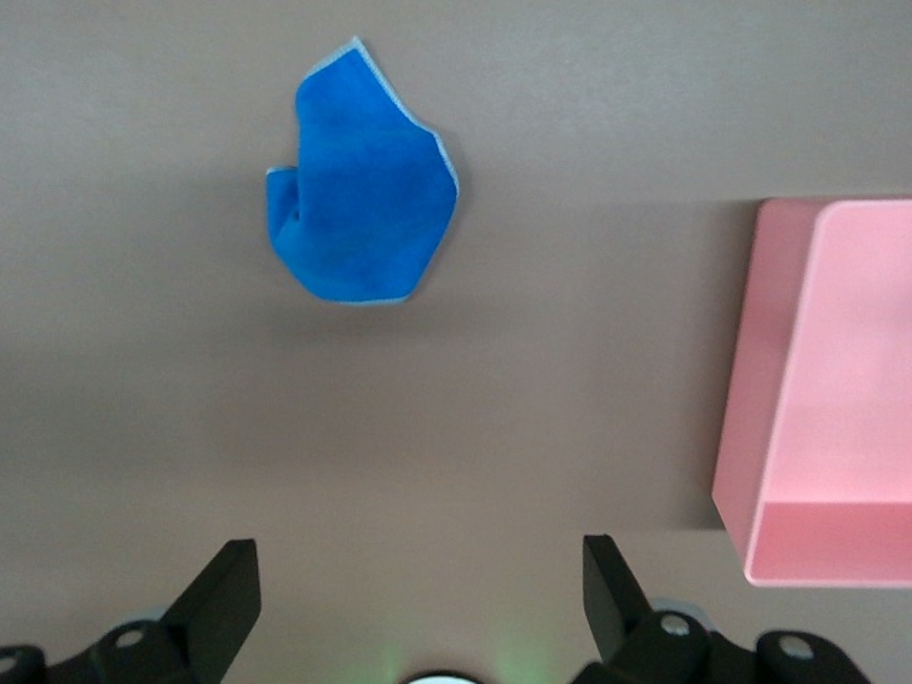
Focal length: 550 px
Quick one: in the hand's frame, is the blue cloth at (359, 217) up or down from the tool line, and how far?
It's 12.8 cm up.
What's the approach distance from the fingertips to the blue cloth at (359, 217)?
Still 29.1 cm.
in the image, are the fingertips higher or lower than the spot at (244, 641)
The fingertips are higher in the image.
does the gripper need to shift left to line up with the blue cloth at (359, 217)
Yes.
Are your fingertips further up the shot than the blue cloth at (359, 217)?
No.
